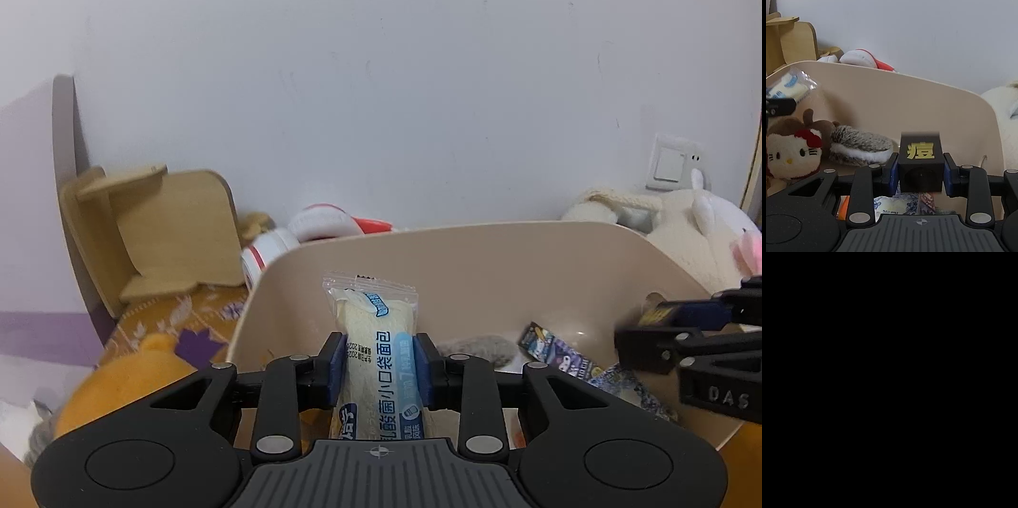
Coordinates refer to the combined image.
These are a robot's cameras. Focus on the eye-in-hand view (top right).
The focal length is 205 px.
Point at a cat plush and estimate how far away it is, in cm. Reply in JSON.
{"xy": [793, 154], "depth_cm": 18.2}
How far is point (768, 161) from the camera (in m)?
0.177
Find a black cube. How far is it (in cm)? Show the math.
Location: (921, 161)
Endpoints: (898, 162), (944, 162)
Size in pixels = 944 - 898 = 46 px
Real size ≈ 2.8 cm
Depth = focal length × real size / size in pixels = 205 × 2.8 / 46 = 12.5 cm
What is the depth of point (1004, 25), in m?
0.325
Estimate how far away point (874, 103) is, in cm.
28.0
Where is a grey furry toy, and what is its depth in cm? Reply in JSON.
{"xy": [862, 145], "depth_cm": 25.0}
